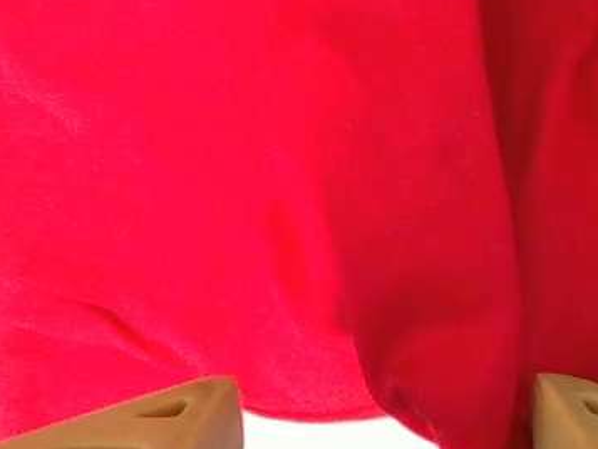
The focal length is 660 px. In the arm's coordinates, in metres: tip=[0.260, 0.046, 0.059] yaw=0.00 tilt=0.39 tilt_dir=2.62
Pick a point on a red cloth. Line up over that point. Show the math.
Red cloth: pixel (416, 138)
Going straight down, the gripper lands at: (403, 377)
Error right in the picture ~ -0.003 m
Error up in the picture ~ 0.033 m
Picture right, in the arm's axes = (cos(yaw), sin(yaw)) = (cos(0.00), sin(0.00)) = (1.000, 0.000)
Picture up, in the arm's axes = (-sin(yaw), cos(yaw)) = (0.000, 1.000)
Move = error right * picture right + error up * picture up = -0.003 * (1.000, 0.000) + 0.033 * (0.000, 1.000) = (-0.003, 0.033) m
Goal = tip + move = (0.260, 0.046) + (-0.003, 0.033) = (0.257, 0.079) m
Length of the move = sqrt((-0.003)**2 + 0.033**2) = 0.033 m
Lined up to begin with (within 0.02 m)? 0.033 >= 0.02, so no
